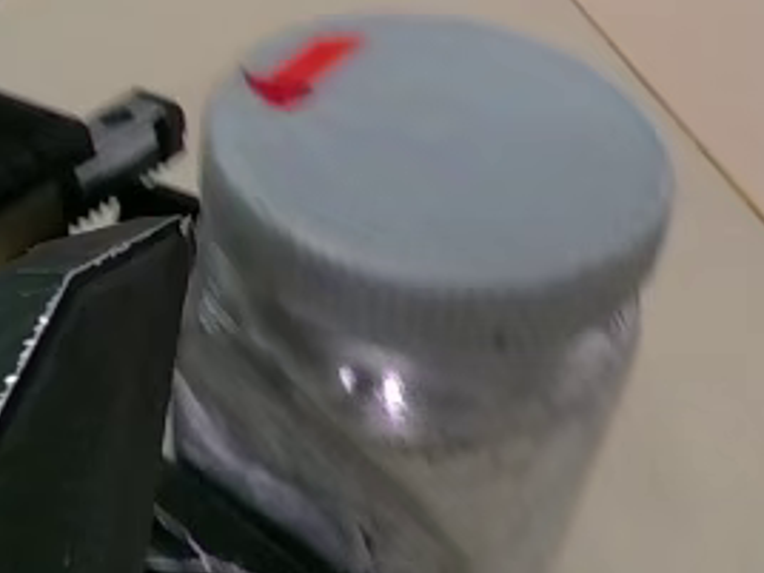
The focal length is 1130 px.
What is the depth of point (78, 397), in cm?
7.2
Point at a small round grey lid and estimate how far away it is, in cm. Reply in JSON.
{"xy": [411, 178], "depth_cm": 11.4}
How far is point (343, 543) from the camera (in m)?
0.127
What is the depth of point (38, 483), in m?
0.066
